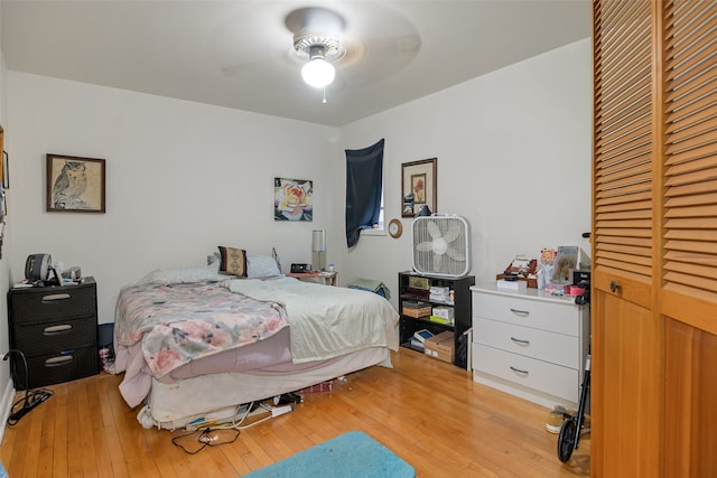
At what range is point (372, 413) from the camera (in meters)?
2.46

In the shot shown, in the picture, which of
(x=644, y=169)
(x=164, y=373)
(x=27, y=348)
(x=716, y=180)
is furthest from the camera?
(x=27, y=348)

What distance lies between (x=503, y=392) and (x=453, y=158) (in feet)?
6.88

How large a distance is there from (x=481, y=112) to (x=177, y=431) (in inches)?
132

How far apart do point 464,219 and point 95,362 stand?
3.28 metres

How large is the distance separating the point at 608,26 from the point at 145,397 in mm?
2928

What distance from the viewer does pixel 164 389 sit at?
6.90 feet

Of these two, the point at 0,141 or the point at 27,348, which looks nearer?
the point at 0,141

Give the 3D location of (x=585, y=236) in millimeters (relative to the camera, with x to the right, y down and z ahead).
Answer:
(1606, -16, 2678)

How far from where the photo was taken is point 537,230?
302 centimetres

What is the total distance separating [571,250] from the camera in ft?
8.98

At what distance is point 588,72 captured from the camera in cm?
266

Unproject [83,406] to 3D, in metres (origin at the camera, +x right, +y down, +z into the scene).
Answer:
(-1.86, 1.14, 2.56)

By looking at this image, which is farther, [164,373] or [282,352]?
[282,352]

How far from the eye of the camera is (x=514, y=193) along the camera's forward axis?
3.17m

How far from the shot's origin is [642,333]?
1081 mm

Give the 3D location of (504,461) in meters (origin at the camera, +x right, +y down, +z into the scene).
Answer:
(0.76, 1.15, 1.95)

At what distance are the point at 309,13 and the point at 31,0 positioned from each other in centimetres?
158

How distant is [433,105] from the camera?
3.80 m

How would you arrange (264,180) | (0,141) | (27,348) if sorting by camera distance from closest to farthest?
(0,141)
(27,348)
(264,180)

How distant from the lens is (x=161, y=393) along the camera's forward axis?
2.10m

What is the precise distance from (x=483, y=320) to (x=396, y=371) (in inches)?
33.3

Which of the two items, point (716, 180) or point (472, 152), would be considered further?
point (472, 152)
